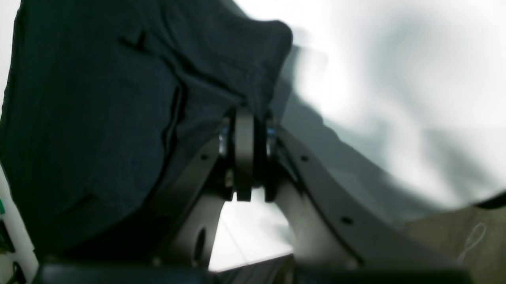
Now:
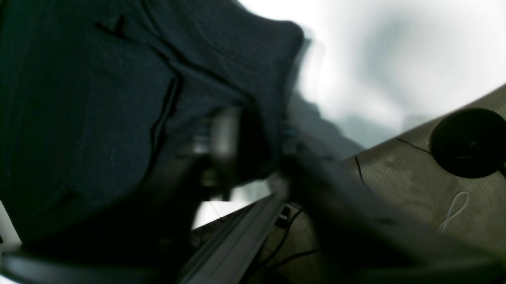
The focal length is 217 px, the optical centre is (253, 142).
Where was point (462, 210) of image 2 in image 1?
[481, 241]
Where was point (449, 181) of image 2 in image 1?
[469, 211]
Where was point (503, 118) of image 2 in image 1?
out of view
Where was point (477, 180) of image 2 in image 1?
[497, 212]
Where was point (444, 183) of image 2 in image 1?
[462, 212]
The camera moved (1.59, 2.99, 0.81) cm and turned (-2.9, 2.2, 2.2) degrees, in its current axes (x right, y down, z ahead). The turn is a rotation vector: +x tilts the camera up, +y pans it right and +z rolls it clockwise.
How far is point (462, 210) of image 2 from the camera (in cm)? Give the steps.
In image 1: (481, 241)
Lens distortion: too large to triangulate
Estimated depth ≈ 69.5 cm
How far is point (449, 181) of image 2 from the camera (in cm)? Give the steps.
In image 1: (469, 211)
Lens distortion: small
With the camera's turn undone = (469, 211) rotated by (2.9, -2.2, -2.2) degrees = (452, 189)
Disparity in y = 189 - 181 = 8 px, too small to triangulate
Estimated depth ≈ 68.8 cm
